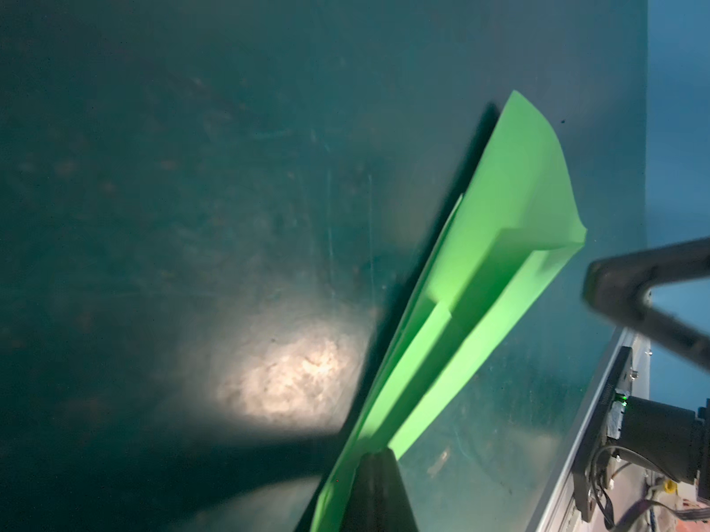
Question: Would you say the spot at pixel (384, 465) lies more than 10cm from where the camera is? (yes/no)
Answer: No

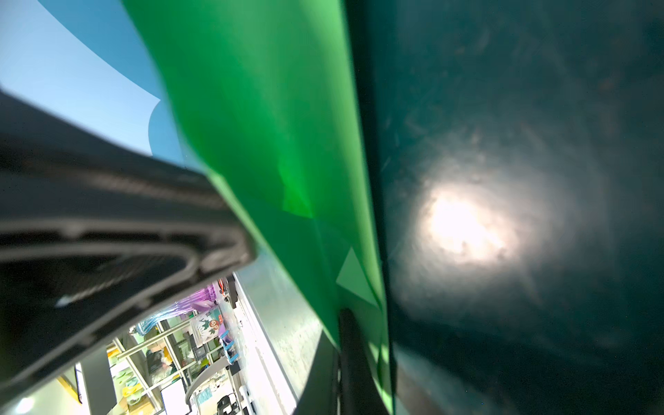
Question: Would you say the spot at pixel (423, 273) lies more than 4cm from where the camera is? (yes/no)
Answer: Yes

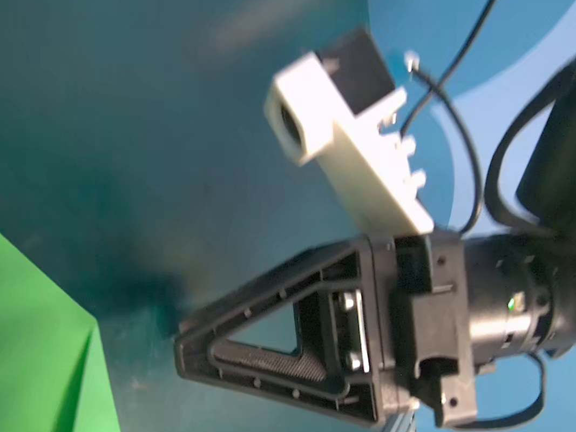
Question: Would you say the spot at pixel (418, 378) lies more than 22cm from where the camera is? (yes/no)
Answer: No

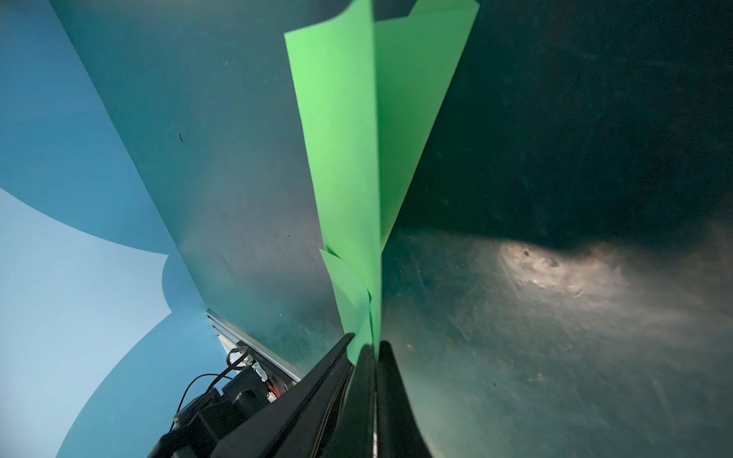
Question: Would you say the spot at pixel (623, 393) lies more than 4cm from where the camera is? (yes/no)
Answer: Yes

